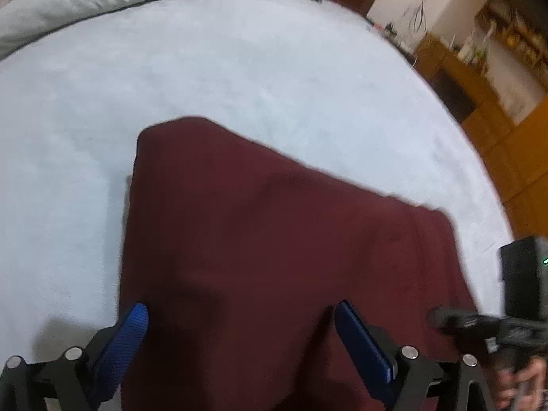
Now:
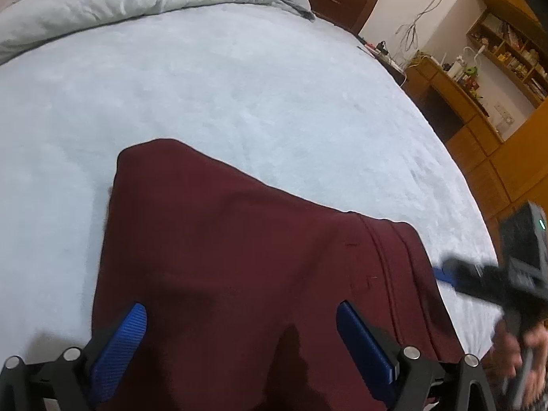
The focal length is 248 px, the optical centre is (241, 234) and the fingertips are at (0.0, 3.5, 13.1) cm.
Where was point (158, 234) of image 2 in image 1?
[183, 223]
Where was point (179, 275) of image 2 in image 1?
[209, 267]
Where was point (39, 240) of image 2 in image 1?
[49, 236]
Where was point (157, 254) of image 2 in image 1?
[184, 245]
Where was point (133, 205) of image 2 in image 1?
[153, 192]
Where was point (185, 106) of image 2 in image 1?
[199, 89]
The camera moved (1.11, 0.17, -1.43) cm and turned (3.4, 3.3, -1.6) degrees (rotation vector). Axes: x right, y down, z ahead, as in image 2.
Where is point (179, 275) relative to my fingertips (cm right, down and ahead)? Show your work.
Same point in image 1: (209, 267)
Lens distortion: too large to triangulate
Estimated depth: about 14.8 cm
Right of the camera = (x - centre x) * depth / focal length = (179 - 241) * 14.8 / 248 = -3.7 cm
Down from the camera = (y - centre y) * depth / focal length = (275 - 234) * 14.8 / 248 = 2.4 cm
From the fingertips = (right, down, depth) - fingertips = (-3.7, 2.4, 14.8) - (0.0, 3.5, 13.1) = (-3.7, -1.1, 1.7) cm
Would the fingertips close on that exact spot? no
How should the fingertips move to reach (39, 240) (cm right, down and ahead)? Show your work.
Same point in image 1: (49, 236)
Lens distortion: too large to triangulate
Estimated depth: about 15.3 cm
Right of the camera: about -16.7 cm
Down from the camera: about 0.5 cm
From the fingertips = (right, down, depth) - fingertips = (-16.7, 0.5, 15.3) - (0.0, 3.5, 13.1) = (-16.7, -3.0, 2.2) cm
Would the fingertips close on that exact spot? no
